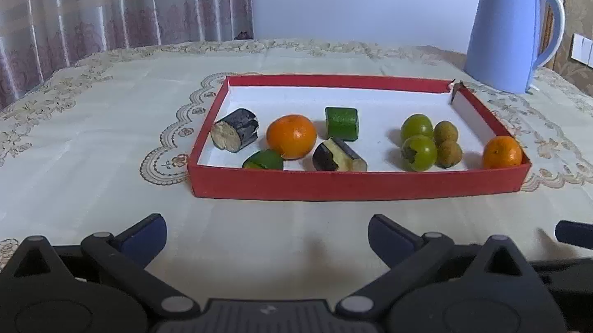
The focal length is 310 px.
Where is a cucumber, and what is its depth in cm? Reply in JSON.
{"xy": [341, 120], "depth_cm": 28.8}
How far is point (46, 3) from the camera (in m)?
0.63
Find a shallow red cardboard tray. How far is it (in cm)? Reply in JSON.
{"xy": [211, 180], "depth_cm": 22.9}
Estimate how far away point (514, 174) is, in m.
0.21
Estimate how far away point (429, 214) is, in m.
0.21
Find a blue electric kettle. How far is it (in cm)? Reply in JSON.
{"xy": [503, 58], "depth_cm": 42.7}
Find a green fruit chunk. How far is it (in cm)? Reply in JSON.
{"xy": [419, 149], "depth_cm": 24.6}
